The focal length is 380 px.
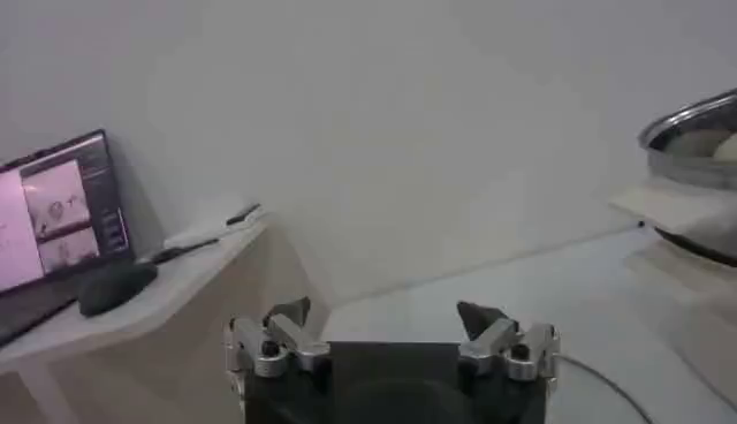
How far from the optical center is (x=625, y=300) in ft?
1.542

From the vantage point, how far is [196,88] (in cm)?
65.0

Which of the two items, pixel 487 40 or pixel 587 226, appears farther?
pixel 587 226

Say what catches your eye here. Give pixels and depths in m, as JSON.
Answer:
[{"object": "laptop", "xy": [58, 212], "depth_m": 0.695}]

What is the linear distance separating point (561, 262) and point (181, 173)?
676mm

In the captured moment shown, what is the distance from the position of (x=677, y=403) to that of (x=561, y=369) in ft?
0.318

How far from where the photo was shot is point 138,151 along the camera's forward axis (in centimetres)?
69.8

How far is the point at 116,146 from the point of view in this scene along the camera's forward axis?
2.296 feet

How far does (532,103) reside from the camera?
583 mm

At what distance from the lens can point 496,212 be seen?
2.116 feet

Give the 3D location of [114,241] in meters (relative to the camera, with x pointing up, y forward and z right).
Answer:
(-0.051, 0.672, -0.448)

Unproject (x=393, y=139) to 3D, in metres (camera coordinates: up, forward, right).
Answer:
(0.120, 0.632, 0.045)

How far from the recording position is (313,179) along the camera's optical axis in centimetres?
67.2

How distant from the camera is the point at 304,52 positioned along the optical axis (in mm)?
608

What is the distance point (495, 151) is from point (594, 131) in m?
0.148

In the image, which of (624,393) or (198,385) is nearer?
(624,393)

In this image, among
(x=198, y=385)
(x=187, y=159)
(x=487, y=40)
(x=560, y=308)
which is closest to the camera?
(x=560, y=308)

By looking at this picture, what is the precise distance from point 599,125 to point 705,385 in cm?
37.9
